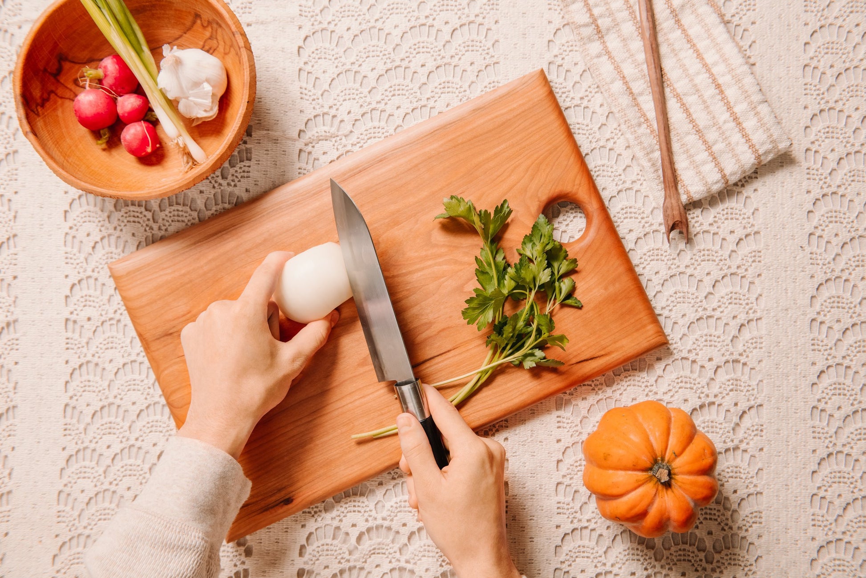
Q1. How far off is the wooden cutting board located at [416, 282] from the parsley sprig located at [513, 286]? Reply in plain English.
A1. ~8 centimetres

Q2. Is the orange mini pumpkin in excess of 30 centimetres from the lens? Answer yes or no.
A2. Yes

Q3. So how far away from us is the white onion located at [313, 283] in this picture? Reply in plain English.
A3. Somewhere near 48 centimetres.

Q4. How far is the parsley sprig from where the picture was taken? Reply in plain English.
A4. 51 centimetres or so.

